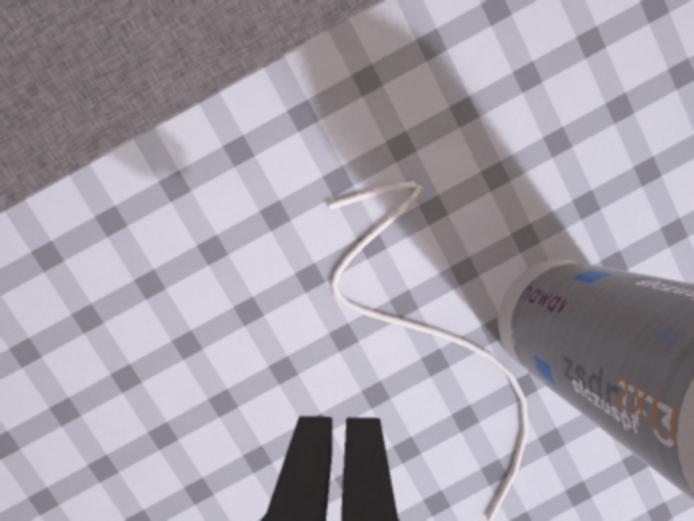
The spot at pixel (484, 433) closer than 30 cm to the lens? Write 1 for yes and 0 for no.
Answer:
1
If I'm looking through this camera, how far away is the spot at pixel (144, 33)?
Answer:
Measured from the camera, the spot at pixel (144, 33) is 84.6 cm away.
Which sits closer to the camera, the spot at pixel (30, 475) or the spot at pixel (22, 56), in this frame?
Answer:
Between the spot at pixel (30, 475) and the spot at pixel (22, 56), the lens is nearest to the spot at pixel (30, 475).
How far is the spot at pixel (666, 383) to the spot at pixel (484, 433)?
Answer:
The spot at pixel (484, 433) lies at a distance from the spot at pixel (666, 383) of about 12.7 cm.
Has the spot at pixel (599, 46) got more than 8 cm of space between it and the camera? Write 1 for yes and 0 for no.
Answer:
1
